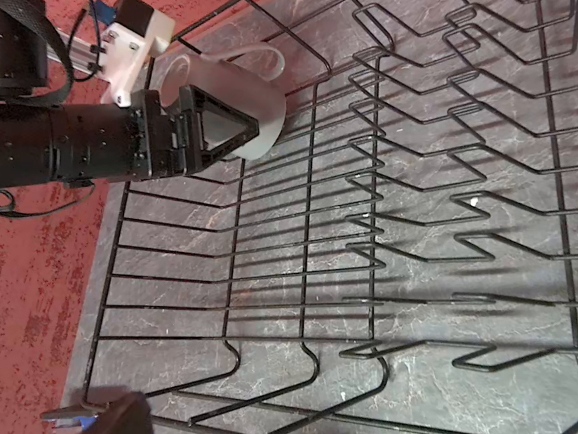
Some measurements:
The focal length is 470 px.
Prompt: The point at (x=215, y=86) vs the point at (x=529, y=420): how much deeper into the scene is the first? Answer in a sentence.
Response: How much farther the point at (x=215, y=86) is than the point at (x=529, y=420) from the camera: 15.8 cm.

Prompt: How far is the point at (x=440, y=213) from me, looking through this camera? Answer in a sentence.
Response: The point at (x=440, y=213) is at a depth of 35.9 cm.

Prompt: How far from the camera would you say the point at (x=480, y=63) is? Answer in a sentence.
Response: The range from the camera to the point at (x=480, y=63) is 35.2 cm.

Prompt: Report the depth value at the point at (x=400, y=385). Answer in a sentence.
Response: In this image, the depth of the point at (x=400, y=385) is roughly 36.3 cm.

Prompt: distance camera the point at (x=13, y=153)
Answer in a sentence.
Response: Looking through the camera, the point at (x=13, y=153) is about 35.4 cm away.

